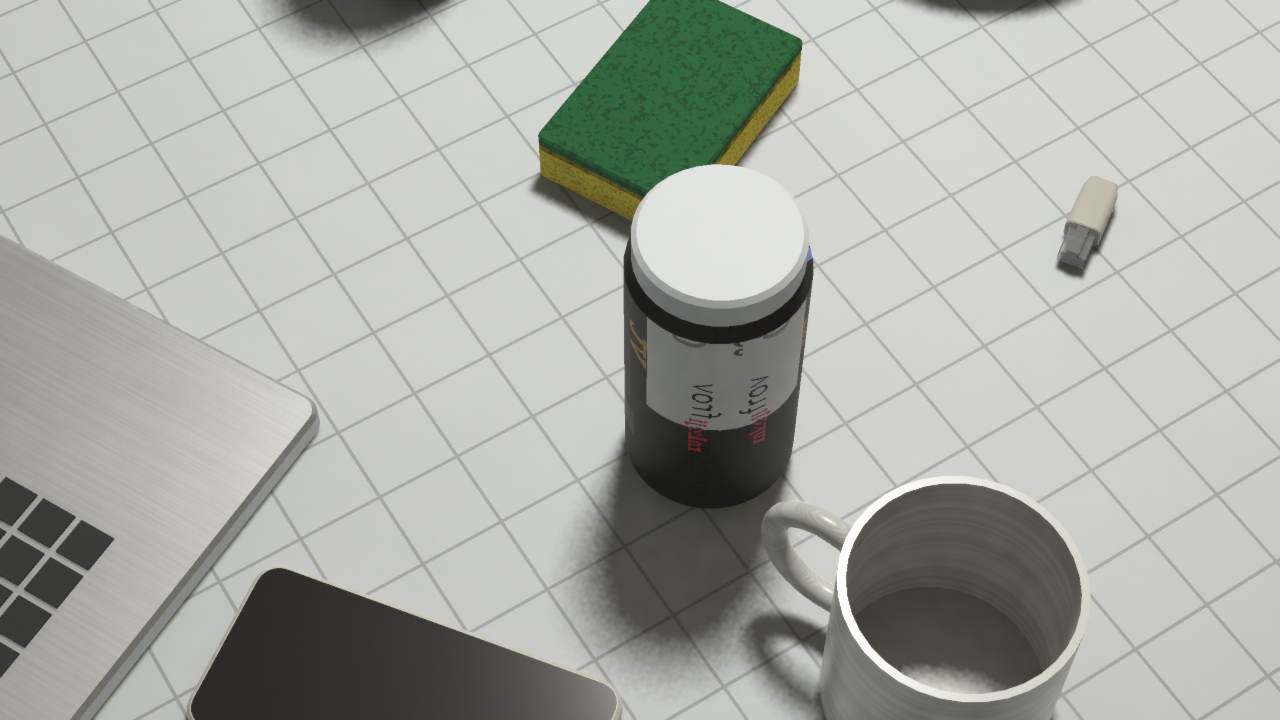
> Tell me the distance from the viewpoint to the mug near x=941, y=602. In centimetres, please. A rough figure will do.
Approximately 83 centimetres.
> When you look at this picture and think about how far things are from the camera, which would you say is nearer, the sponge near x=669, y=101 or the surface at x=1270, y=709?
The surface at x=1270, y=709.
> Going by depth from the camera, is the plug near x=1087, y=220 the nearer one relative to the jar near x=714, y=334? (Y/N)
N.
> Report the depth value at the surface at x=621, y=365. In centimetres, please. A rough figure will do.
Approximately 89 centimetres.
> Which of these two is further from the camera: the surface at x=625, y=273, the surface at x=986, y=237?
The surface at x=986, y=237.
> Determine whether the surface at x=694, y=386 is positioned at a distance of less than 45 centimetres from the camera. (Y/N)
N.
